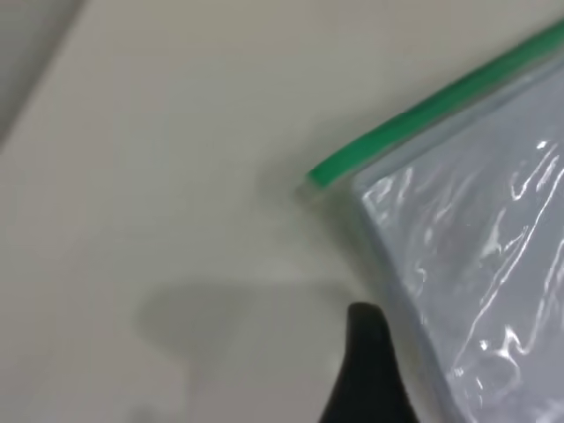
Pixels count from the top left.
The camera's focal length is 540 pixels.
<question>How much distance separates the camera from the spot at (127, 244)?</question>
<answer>0.263 meters.</answer>
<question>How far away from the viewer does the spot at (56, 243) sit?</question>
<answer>0.262 meters.</answer>
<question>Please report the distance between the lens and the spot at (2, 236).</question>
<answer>0.261 meters.</answer>
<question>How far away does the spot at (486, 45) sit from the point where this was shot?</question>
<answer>0.278 meters.</answer>
